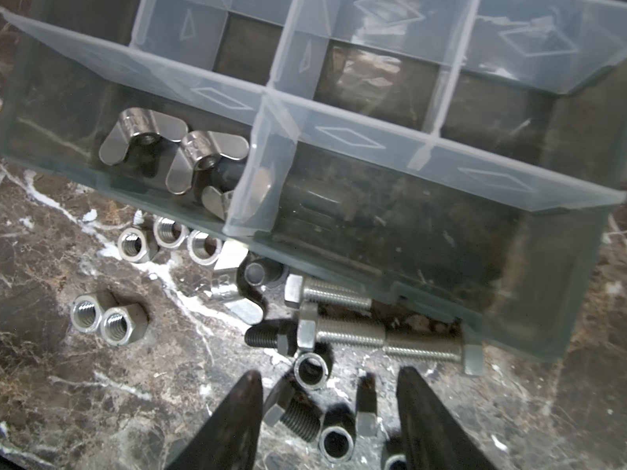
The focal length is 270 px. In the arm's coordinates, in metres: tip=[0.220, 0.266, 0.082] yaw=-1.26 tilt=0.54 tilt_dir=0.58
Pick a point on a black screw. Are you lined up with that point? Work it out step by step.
Black screw: at (296, 417)
Spot straight below the gripper: (343, 333)
Offset right in the image ≈ -0.028 m
Offset up in the image ≈ -0.047 m
Image right, in the arm's axes = (cos(yaw), sin(yaw)) = (cos(-1.26), sin(-1.26)) = (0.306, -0.952)
Image up, in the arm's axes = (-sin(yaw), cos(yaw)) = (0.952, 0.306)
Move = offset right * image right + offset up * image up = -0.028 * (0.306, -0.952) + (-0.047) * (0.952, 0.306) = (-0.053, 0.012) m
Goal = tip + move = (0.220, 0.266) + (-0.053, 0.012) = (0.167, 0.278) m
Distance to move = sqrt((-0.053)^2 + 0.012^2) = 0.054 m
Lined up (within 0.02 m)? 0.054 >= 0.02, so no
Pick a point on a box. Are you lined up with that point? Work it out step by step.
Box: at (526, 284)
Spot straight below the gripper: (343, 333)
Offset right in the image ≈ 0.097 m
Offset up in the image ≈ 0.027 m
Image right, in the arm's axes = (cos(yaw), sin(yaw)) = (cos(-1.26), sin(-1.26)) = (0.306, -0.952)
Image up, in the arm's axes = (-sin(yaw), cos(yaw)) = (0.952, 0.306)
Move = offset right * image right + offset up * image up = 0.097 * (0.306, -0.952) + 0.027 * (0.952, 0.306) = (0.055, -0.084) m
Goal = tip + move = (0.220, 0.266) + (0.055, -0.084) = (0.275, 0.182) m
Distance to move = sqrt(0.055^2 + (-0.084)^2) = 0.100 m
Lined up (within 0.02 m)? 0.100 >= 0.02, so no
